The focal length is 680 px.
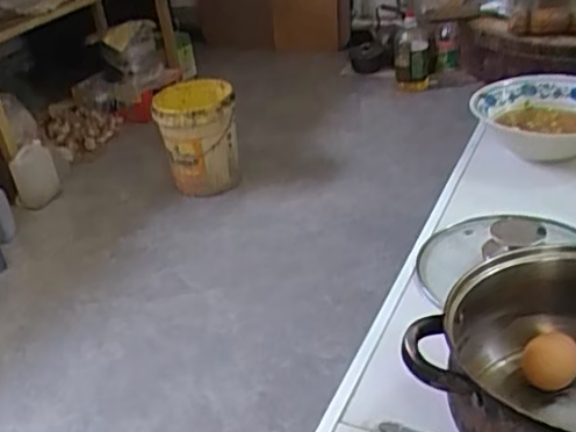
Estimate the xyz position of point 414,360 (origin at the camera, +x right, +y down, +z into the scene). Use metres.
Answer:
(0.094, 0.108, 0.512)

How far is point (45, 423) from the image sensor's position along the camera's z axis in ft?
5.840

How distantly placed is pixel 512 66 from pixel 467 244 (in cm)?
45.7

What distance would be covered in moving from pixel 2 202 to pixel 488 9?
6.574ft

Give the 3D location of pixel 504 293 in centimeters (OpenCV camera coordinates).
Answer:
(19.1, 6.8, 60.7)

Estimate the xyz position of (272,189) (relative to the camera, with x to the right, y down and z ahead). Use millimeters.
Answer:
(-61, -102, 2661)

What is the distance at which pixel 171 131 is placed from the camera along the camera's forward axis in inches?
100.01

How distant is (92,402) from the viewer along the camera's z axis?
1.850m

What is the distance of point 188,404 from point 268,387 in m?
0.206

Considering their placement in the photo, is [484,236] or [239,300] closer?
[484,236]

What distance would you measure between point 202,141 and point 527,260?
2.049m

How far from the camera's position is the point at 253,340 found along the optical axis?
1.884 m

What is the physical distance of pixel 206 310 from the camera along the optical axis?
2.008 m

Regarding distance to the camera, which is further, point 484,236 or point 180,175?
point 180,175

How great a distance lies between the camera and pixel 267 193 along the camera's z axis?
2.598 meters

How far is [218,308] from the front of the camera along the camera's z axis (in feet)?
6.602

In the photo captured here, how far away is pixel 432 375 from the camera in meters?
0.499

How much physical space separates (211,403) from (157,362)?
31.5 cm

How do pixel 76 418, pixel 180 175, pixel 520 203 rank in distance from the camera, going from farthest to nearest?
pixel 180 175, pixel 76 418, pixel 520 203

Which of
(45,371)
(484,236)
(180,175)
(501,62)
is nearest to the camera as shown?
(484,236)

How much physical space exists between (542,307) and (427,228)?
0.746 feet

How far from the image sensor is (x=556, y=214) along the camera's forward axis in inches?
32.37

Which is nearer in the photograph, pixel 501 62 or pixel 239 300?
pixel 501 62
